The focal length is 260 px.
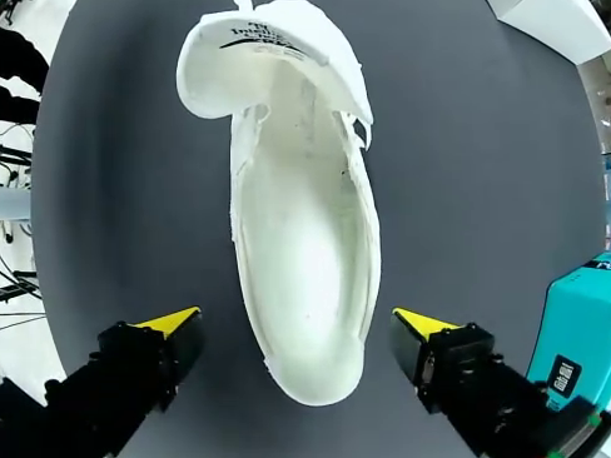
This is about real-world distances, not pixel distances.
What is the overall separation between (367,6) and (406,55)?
3.03 inches

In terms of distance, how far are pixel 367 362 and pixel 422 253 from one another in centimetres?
11.9

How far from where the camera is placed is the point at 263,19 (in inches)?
1.90

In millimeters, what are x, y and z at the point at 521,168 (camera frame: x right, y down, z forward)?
(265, -70, 235)

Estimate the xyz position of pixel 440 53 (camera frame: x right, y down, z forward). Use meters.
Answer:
(0.156, -0.197, 0.221)

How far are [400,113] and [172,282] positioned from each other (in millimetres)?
265

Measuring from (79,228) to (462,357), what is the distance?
32.3cm

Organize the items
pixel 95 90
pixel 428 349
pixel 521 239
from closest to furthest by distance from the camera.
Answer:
pixel 428 349 < pixel 95 90 < pixel 521 239

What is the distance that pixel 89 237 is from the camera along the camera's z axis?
8.10 inches

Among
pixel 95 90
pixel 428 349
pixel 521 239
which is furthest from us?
pixel 521 239

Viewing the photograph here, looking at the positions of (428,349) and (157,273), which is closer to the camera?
(428,349)

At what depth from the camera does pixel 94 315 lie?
0.210m

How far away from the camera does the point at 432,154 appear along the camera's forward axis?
0.226 m

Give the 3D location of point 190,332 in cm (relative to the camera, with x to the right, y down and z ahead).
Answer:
(-4.5, 4.1, 9.1)

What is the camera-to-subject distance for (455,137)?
0.227 m

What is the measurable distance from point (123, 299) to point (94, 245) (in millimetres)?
64

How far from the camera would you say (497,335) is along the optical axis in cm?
24.6

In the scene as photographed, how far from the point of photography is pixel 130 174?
20.6 cm

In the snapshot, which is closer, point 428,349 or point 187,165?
point 428,349

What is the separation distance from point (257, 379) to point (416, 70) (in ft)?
1.157

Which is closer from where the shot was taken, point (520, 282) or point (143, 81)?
point (143, 81)

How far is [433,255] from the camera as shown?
0.758ft

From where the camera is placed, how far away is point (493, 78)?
227 millimetres
